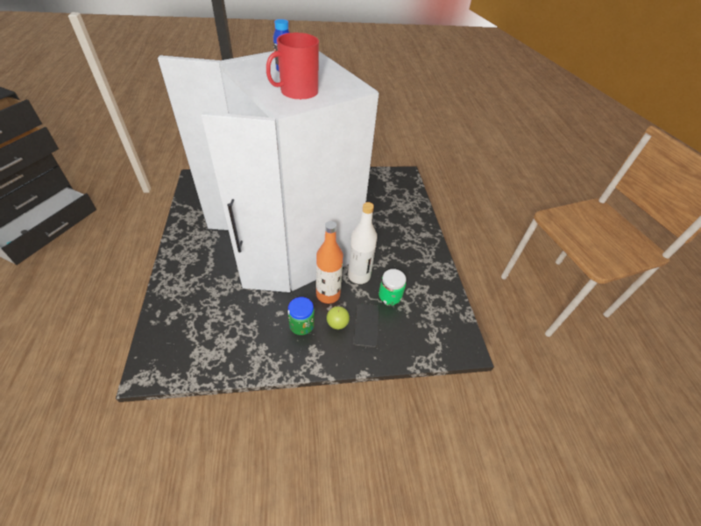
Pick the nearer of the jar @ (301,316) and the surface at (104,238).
the jar @ (301,316)
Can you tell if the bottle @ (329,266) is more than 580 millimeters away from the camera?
yes
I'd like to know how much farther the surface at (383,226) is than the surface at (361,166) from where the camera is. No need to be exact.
425 millimeters
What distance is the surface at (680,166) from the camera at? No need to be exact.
1539 millimeters
